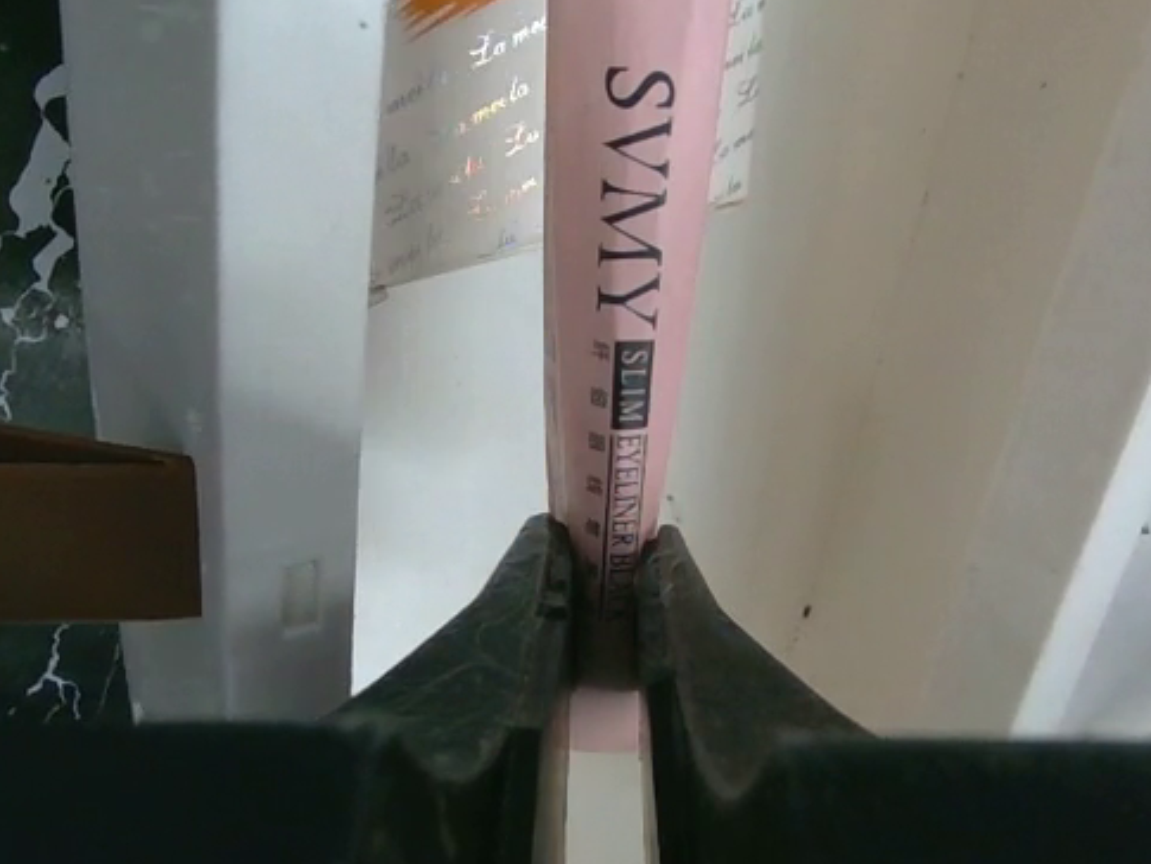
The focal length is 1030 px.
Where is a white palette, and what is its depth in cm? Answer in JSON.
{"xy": [452, 129], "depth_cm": 14.7}
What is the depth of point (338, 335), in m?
0.094
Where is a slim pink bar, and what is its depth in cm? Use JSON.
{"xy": [639, 129], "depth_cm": 8.9}
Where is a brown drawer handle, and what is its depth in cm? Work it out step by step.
Location: (29, 518)
Edges: (33, 428), (33, 623)
Apparent size = 623 - 428 = 195 px
Real size ≈ 2.1 cm
Depth = focal length · real size / apparent size = 1030 · 2.1 / 195 = 11.1 cm
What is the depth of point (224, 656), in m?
0.108
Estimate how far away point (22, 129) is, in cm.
26.6
